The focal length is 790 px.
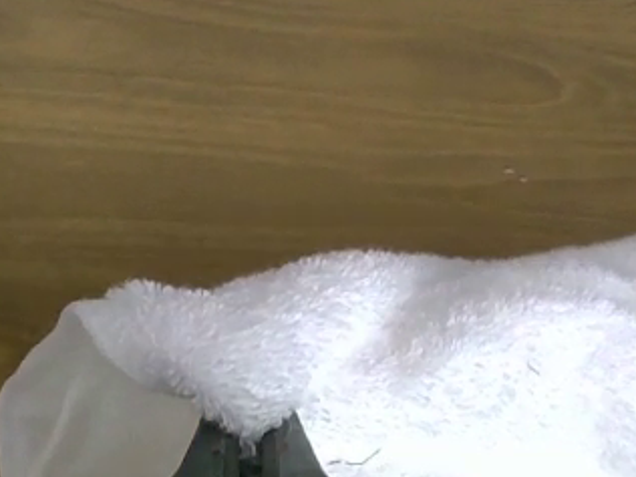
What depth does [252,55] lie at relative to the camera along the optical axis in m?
0.39

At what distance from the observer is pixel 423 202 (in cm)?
41.1

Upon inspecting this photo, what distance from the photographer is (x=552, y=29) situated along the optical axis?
47.6cm

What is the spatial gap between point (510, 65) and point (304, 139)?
0.14m

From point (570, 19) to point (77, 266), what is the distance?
0.32m

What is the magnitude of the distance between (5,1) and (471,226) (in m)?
0.25

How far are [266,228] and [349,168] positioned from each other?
0.183 feet

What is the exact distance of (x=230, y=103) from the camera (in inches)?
14.79

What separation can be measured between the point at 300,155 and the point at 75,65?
0.11 meters

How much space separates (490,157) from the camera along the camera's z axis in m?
0.44

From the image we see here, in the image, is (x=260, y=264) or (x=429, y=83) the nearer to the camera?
(x=260, y=264)

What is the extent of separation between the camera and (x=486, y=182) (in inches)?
16.98

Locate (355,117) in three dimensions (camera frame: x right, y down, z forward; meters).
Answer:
(0.017, -0.060, 0.404)

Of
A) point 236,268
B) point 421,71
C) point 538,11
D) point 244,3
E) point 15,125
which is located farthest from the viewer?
point 538,11

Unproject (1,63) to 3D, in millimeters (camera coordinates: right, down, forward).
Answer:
(-135, -75, 333)

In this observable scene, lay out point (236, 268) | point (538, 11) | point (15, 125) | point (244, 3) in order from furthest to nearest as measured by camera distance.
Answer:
point (538, 11) > point (244, 3) > point (236, 268) > point (15, 125)

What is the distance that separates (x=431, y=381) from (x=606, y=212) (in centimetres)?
34.6

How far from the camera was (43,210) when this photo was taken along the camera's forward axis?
32.7 centimetres

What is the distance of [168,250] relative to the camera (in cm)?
34.6

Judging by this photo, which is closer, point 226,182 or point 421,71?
point 226,182

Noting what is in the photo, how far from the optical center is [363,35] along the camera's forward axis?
417mm

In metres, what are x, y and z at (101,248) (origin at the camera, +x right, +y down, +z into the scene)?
(-0.094, 0.004, 0.334)
